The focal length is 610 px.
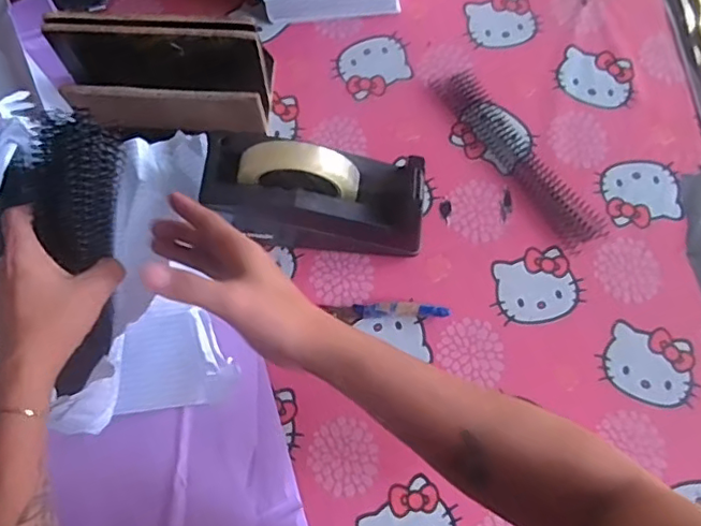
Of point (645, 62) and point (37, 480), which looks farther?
point (645, 62)

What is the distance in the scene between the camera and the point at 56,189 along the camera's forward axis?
0.47 m

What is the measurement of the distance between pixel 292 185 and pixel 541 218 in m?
0.26

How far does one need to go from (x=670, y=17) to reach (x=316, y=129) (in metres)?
0.45

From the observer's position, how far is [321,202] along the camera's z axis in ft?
1.79

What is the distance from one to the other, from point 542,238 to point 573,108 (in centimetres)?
16.2

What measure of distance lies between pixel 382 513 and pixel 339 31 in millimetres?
529

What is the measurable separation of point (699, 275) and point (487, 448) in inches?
14.26

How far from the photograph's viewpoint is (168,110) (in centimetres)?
61.4

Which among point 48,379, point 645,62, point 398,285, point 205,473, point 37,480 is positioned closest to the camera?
point 37,480

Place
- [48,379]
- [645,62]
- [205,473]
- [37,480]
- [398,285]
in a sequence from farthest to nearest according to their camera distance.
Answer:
[645,62], [398,285], [205,473], [48,379], [37,480]

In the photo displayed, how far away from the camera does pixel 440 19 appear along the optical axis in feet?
2.38

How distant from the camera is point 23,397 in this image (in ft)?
1.36

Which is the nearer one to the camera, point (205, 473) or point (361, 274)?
point (205, 473)

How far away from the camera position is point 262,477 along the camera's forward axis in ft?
1.80

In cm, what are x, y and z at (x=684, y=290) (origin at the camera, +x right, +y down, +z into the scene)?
(33.2, 2.7, 60.9)

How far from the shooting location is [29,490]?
15.13 inches

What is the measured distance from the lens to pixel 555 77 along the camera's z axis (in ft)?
2.27

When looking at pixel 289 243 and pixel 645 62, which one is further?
pixel 645 62

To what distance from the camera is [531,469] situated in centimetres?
38.5

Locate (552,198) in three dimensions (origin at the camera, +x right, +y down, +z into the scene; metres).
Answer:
(0.209, -0.067, 0.633)

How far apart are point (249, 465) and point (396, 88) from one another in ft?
1.41

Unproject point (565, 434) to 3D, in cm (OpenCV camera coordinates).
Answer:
(13.2, 10.6, 37.8)
